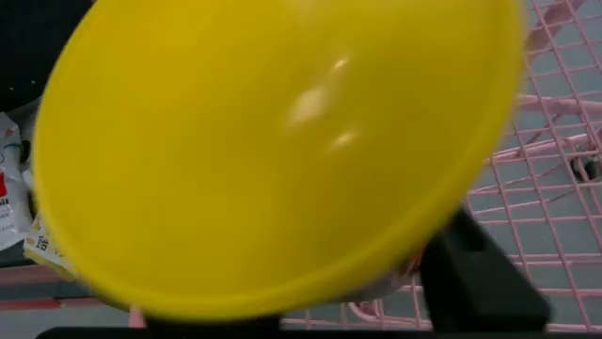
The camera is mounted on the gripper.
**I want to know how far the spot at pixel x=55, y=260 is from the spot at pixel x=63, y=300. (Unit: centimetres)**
about 74.0 centimetres

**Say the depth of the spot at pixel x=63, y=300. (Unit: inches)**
about 37.4 inches

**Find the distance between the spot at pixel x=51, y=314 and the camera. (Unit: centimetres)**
about 101.4 centimetres

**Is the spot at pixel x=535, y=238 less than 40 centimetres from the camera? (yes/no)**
no

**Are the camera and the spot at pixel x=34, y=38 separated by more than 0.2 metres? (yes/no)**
yes

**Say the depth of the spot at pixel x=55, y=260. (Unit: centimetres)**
about 40.3 centimetres

